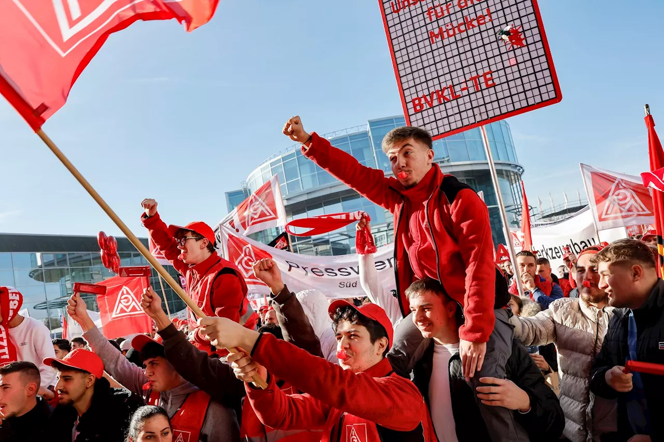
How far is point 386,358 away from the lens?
8.41 ft

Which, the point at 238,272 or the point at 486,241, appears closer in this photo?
the point at 486,241

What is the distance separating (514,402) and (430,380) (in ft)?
1.57

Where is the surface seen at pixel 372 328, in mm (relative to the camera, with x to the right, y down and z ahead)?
(203, 536, 2586)

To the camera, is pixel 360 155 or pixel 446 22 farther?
pixel 360 155

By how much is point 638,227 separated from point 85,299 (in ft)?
85.0

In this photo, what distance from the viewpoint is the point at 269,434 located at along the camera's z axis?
301 centimetres

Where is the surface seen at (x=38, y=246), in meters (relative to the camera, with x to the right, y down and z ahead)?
(-15.41, 1.36, 27.16)

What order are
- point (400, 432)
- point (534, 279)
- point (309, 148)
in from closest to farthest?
point (400, 432) < point (309, 148) < point (534, 279)

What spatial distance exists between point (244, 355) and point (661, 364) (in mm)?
1991

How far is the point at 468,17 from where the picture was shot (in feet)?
14.2

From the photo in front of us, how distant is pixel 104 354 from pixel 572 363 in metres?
3.32

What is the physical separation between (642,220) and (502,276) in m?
7.51

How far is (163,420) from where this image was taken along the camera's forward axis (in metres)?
3.01

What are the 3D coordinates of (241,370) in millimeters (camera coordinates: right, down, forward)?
(-325, 536, 1856)

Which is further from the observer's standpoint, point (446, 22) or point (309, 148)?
point (446, 22)

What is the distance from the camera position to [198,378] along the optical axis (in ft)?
10.2

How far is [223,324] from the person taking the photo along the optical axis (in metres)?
1.64

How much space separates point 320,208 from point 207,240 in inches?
1297

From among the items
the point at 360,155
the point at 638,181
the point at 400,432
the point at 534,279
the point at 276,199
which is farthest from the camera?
the point at 360,155

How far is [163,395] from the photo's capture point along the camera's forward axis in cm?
346

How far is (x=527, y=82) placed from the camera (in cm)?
411

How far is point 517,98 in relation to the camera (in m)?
4.14
